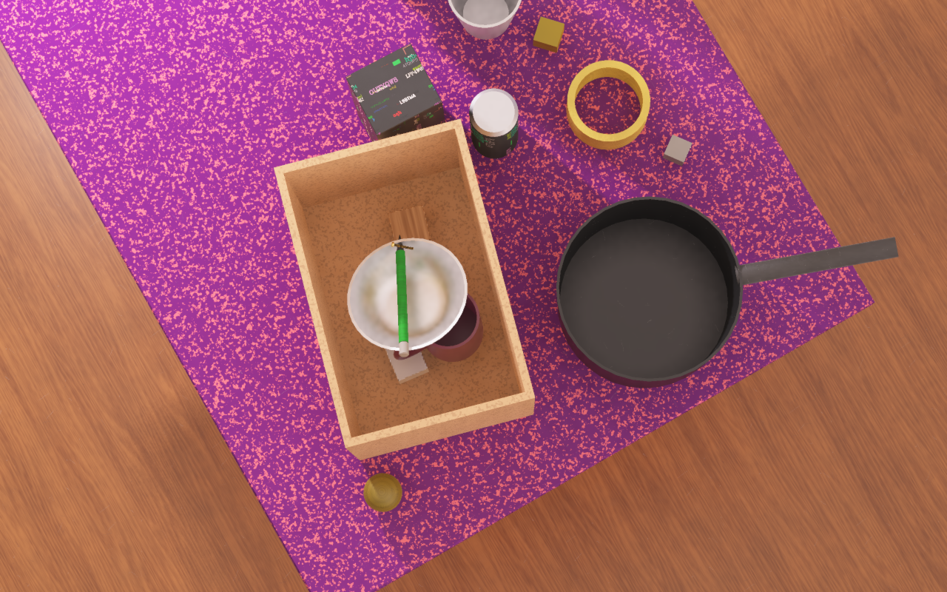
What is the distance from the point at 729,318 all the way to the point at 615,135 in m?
0.239

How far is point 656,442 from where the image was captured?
10.858 feet

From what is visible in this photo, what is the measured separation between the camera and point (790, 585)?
3.280m

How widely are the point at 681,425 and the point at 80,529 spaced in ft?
2.877

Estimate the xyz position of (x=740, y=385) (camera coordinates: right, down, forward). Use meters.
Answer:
(0.385, 0.130, 3.318)

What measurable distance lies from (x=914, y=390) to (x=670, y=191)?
0.866 metres

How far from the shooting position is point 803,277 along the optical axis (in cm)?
258.0

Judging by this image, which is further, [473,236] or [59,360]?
[59,360]

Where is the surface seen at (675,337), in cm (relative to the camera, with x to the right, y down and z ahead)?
(22.6, 4.6, 257.0)

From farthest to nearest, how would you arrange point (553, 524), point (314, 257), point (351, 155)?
point (553, 524) > point (314, 257) > point (351, 155)

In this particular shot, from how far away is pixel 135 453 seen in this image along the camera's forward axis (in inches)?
130.74

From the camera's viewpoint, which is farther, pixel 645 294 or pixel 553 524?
pixel 553 524

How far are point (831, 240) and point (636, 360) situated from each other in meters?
0.259

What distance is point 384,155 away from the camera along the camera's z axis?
7.953ft

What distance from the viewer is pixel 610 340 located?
2570 mm

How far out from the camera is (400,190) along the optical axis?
2.598 meters

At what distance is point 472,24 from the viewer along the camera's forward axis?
8.256 ft
